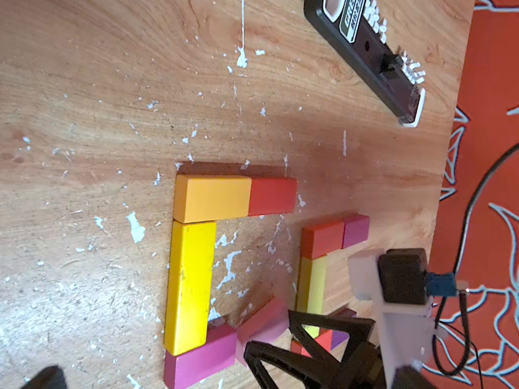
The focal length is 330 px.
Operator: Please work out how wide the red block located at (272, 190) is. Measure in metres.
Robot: Somewhere near 0.029 m.
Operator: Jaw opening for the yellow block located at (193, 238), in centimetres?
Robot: Best guess: 3.2 cm.
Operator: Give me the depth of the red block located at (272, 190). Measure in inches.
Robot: I'd say 10.9 in.
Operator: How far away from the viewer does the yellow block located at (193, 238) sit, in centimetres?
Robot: The camera is 23.0 cm from the yellow block located at (193, 238).
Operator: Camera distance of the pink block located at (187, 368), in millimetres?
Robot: Close to 247 mm.
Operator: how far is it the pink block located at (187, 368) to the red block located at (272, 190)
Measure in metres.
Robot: Roughly 0.144 m in a straight line.
